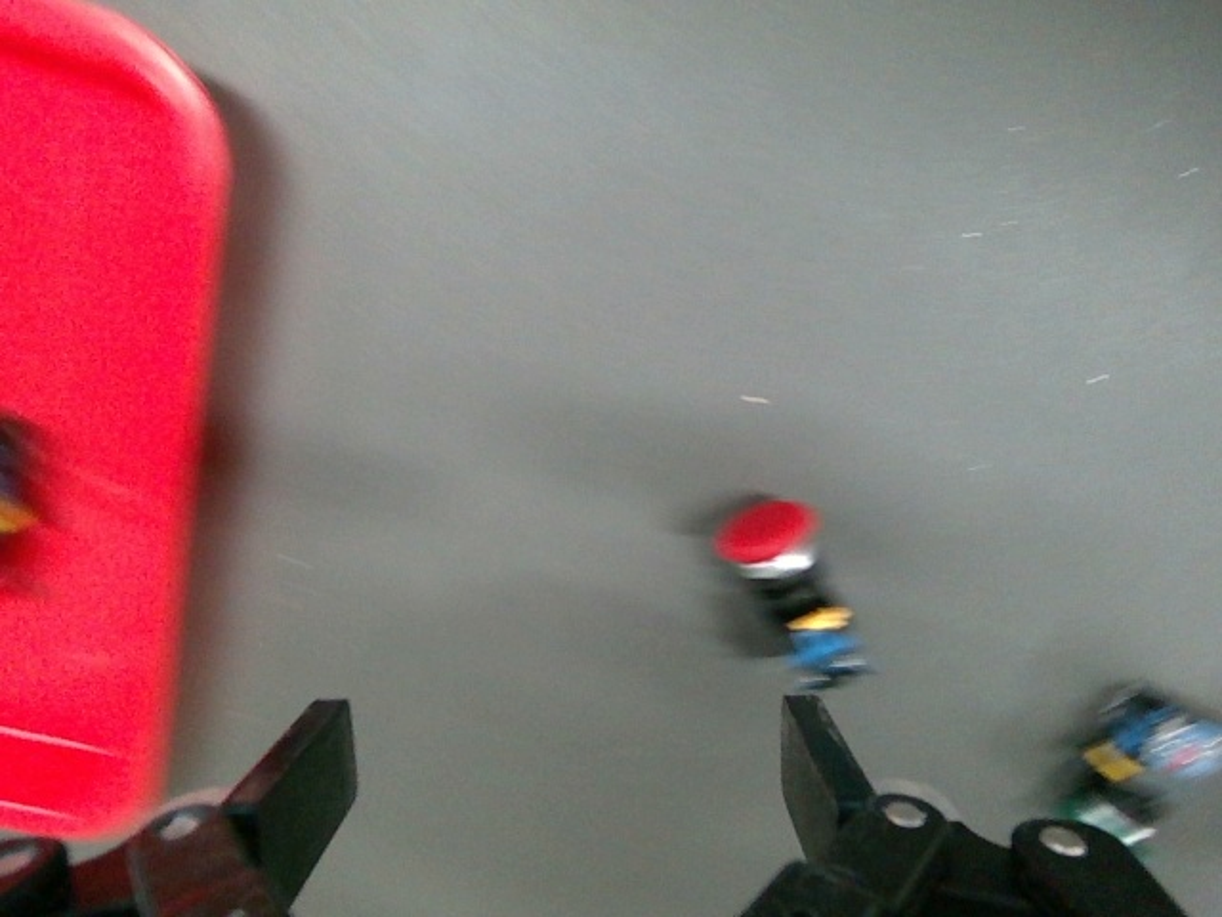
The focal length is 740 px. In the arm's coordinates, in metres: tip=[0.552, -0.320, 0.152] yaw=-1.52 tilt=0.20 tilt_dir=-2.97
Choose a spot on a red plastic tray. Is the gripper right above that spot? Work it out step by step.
Red plastic tray: pixel (98, 383)
Going straight down, the gripper lands at: (582, 506)
Error right in the picture ≈ -0.191 m
Error up in the picture ≈ 0.060 m
Picture right, in the arm's axes = (cos(yaw), sin(yaw)) = (cos(-1.52), sin(-1.52)) = (0.051, -0.999)
Picture up, in the arm's axes = (-sin(yaw), cos(yaw)) = (0.999, 0.051)
Move = error right × picture right + error up × picture up = -0.191 × (0.051, -0.999) + 0.060 × (0.999, 0.051) = (0.050, 0.194) m
New position = tip + move = (0.552, -0.320) + (0.050, 0.194) = (0.602, -0.126) m
Distance to move = √(0.050² + 0.194²) = 0.200 m
Lined up (within 0.02 m)? 0.200 ≥ 0.02, so no
